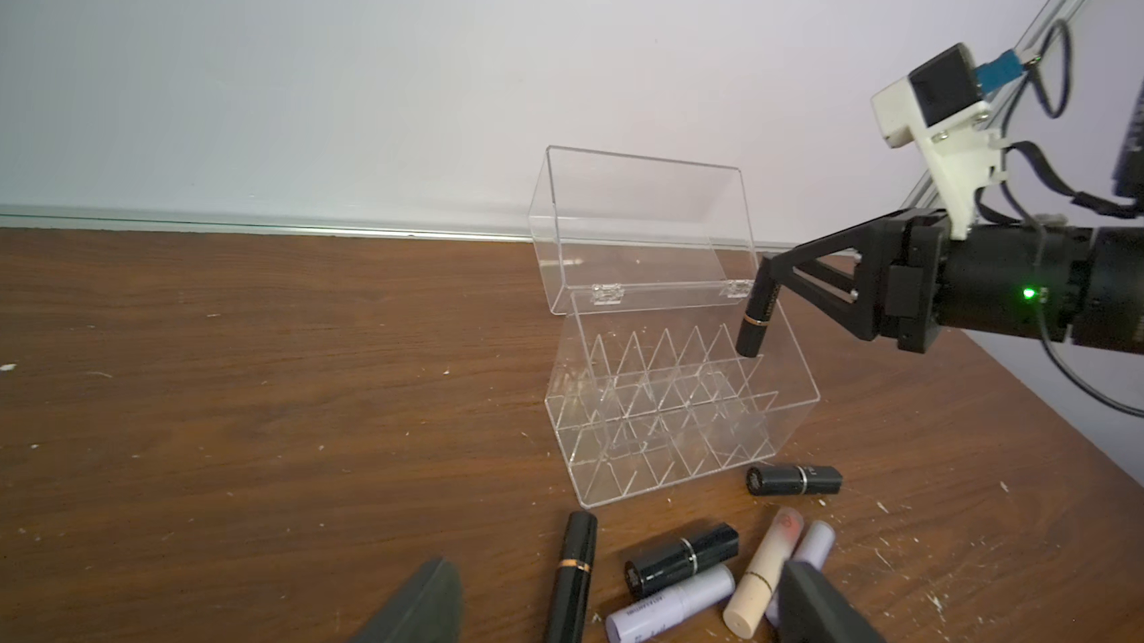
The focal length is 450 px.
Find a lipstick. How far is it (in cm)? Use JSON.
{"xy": [672, 563], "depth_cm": 26.8}
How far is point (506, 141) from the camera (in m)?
0.468
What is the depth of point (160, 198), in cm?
38.9
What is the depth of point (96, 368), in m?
0.275
